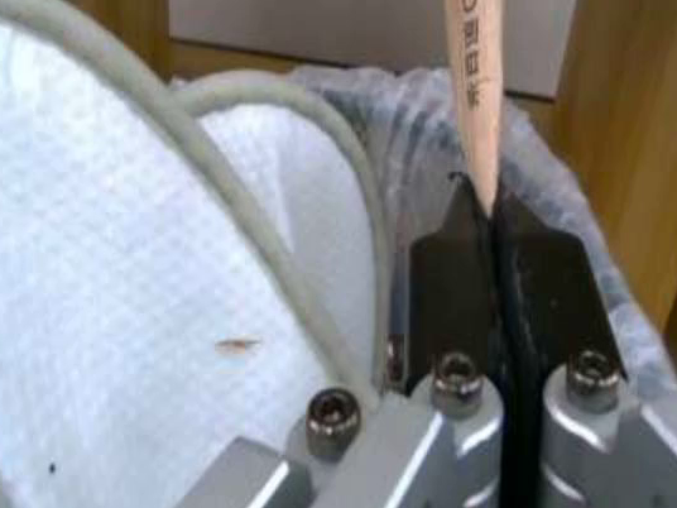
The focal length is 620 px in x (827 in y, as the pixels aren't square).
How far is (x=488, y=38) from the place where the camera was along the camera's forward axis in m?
0.125

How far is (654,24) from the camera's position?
591 mm

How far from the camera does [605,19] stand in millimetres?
709

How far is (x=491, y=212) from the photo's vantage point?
5.27 inches

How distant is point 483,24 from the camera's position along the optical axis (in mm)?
124

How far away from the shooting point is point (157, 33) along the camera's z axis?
781mm

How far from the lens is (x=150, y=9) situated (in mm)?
754
